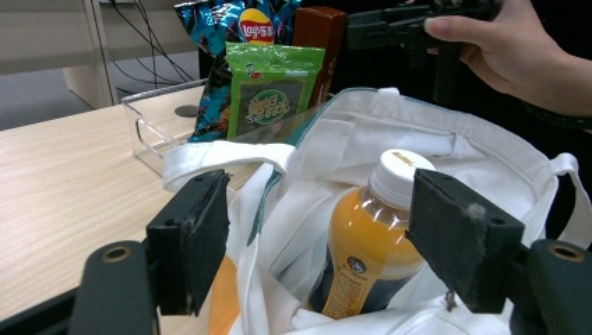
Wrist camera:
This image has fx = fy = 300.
Which is at a greater distance from the camera, the juice bottle @ (373, 237) or pixel (330, 200)?
pixel (330, 200)
Is it the case that pixel (457, 150) lies farther from the camera than pixel (391, 210)? Reply YES or NO.
YES
Checking: how far is pixel (478, 246) from my camera right now? Use m.
approx. 0.070 m
Give me the depth of pixel (200, 60). Use m.
approx. 1.538 m
What is the Euclidean distance between the juice bottle @ (373, 237) and pixel (391, 210)? Use m.
approx. 0.018 m
Can you tell how far pixel (277, 218) is from the camera? Use m.
approx. 0.328 m
